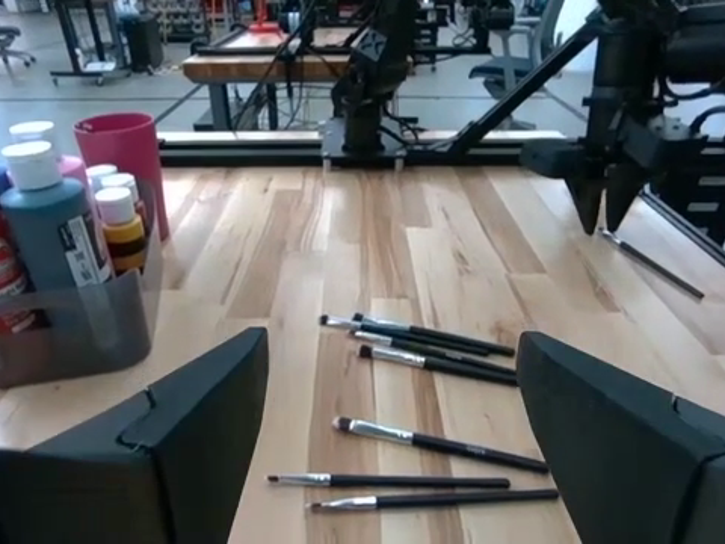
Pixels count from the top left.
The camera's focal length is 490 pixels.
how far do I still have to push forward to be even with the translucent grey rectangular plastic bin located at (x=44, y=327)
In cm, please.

20.5 centimetres.

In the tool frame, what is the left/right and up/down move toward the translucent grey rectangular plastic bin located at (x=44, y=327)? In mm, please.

Left: 222 millimetres and down: 91 millimetres.

